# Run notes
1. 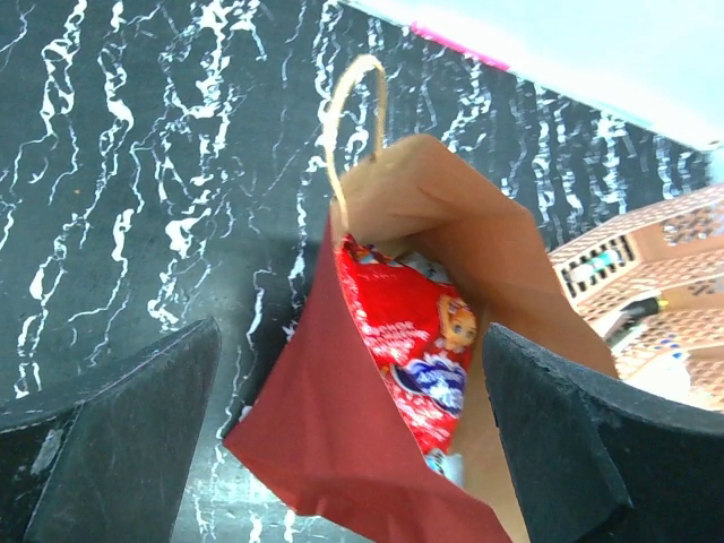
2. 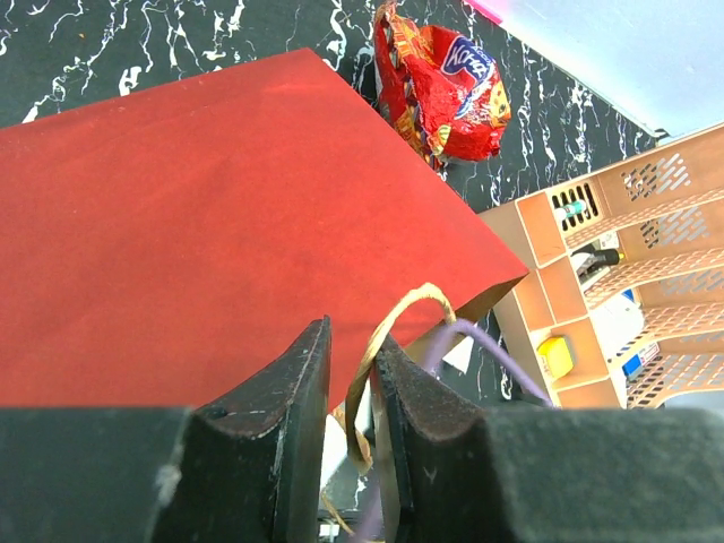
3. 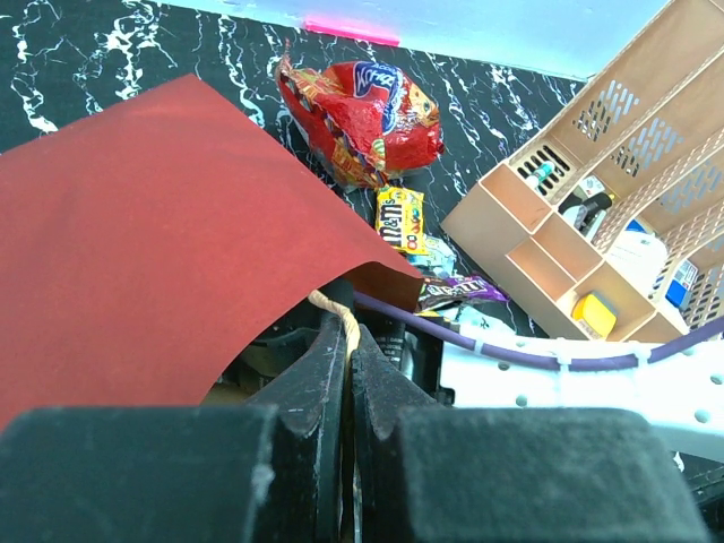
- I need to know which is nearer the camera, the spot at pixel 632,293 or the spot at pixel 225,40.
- The spot at pixel 632,293.
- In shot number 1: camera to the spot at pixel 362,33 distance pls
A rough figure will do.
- 0.57 m.
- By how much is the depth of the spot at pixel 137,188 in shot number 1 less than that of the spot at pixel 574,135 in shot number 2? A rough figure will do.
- 0.31 m.
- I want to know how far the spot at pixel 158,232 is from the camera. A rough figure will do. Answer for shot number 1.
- 0.44 m.
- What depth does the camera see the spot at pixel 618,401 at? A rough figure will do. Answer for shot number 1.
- 0.08 m.
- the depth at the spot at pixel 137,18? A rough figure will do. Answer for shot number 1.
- 0.46 m.
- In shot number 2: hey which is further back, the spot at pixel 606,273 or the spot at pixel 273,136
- The spot at pixel 606,273.
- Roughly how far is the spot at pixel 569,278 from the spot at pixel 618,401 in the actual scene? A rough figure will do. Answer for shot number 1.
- 0.59 m.
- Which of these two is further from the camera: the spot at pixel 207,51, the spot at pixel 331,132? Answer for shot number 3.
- The spot at pixel 207,51.
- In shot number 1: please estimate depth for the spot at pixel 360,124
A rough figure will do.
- 0.54 m.
